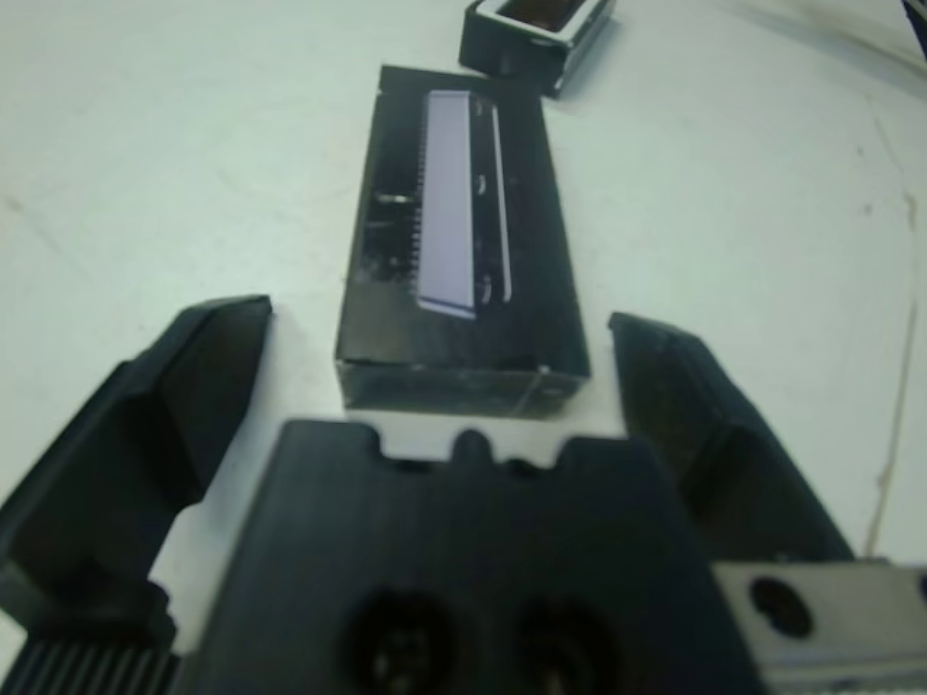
**Find the true width of the box at (461, 322).
1: 2.6 centimetres
2: 1.2 centimetres
3: 10.9 centimetres
4: 5.3 centimetres**
4

